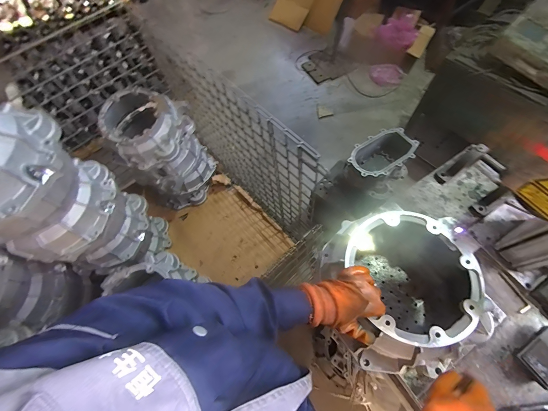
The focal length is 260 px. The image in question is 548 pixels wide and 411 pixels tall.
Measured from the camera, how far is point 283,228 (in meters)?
1.33

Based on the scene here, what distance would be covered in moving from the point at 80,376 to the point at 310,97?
2.12 meters

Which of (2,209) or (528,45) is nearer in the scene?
(2,209)

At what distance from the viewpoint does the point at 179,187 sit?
1.25 meters

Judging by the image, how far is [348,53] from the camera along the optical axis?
2.06 m

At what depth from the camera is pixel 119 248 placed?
40.12 inches

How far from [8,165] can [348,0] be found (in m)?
2.58

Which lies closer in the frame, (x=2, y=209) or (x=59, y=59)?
(x=2, y=209)

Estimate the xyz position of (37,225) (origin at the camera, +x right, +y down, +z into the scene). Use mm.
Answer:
(-604, 52, 664)

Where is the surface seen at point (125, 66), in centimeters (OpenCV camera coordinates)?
(-109.6, -102.5, 192.4)

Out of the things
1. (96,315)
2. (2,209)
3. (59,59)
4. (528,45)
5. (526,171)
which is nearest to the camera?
(96,315)

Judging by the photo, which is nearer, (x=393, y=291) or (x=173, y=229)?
(x=393, y=291)

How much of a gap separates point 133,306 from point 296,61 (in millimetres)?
2374

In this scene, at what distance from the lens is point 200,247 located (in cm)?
131.8

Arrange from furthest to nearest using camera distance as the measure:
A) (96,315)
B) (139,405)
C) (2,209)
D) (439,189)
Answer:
(439,189)
(2,209)
(96,315)
(139,405)

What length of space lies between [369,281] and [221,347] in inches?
12.08

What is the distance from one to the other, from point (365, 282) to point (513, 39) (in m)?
1.28

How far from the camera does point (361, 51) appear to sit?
6.673 feet

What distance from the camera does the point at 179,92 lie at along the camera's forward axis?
1.25 meters

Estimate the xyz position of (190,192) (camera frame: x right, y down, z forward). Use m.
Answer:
(-0.428, -0.069, 1.337)

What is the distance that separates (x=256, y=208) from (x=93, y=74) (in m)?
1.76

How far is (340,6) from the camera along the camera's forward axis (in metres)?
2.21

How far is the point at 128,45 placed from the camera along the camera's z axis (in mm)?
1904
